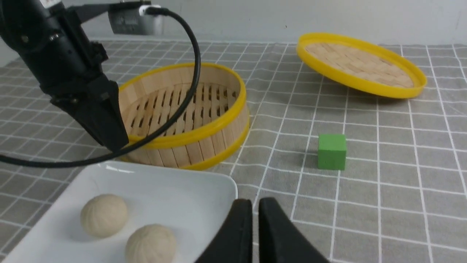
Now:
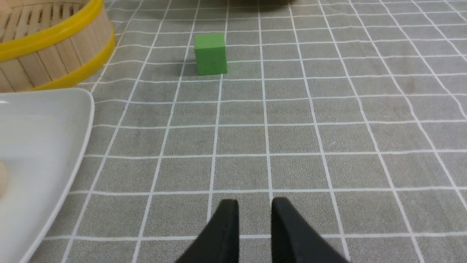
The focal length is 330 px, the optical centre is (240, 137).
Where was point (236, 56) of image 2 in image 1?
[353, 152]
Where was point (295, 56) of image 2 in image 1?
[412, 161]
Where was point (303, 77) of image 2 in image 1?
[418, 187]
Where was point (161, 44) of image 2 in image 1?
[286, 130]
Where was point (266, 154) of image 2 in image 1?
out of view
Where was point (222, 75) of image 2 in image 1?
[339, 171]
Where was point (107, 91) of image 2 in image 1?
[243, 174]
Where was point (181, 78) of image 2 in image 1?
[303, 169]
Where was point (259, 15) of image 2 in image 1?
[377, 108]
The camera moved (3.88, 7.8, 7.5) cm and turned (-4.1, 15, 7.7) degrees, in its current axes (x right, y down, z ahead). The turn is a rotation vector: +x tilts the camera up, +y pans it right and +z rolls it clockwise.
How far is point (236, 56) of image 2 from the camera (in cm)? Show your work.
Match in image 1: (353, 152)
Lens distortion: small
Without the rotation = (353, 152) rotated by (4.1, -15, -7.7) degrees = (262, 119)
Disparity in y = 119 - 56 = 63 px
Pixels from centre = 119 - 137 = -18 px
Depth = (focal length * move down - pixels from centre * move ahead) / disparity = (330 * 7.8 - (-18) * 7.5) / 63 = (2574 - (-135)) / 63 = 2709 / 63 = 43.0 cm
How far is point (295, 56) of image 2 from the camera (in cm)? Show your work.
Match in image 1: (412, 161)
Lens distortion: small
Without the rotation = (412, 161) rotated by (4.1, -15, -7.7) degrees = (313, 121)
Disparity in y = 121 - 56 = 65 px
Pixels from centre = 121 - 137 = -16 px
Depth = (focal length * move down - pixels from centre * move ahead) / disparity = (330 * 7.8 - (-16) * 7.5) / 65 = (2574 - (-120)) / 65 = 2694 / 65 = 41.4 cm
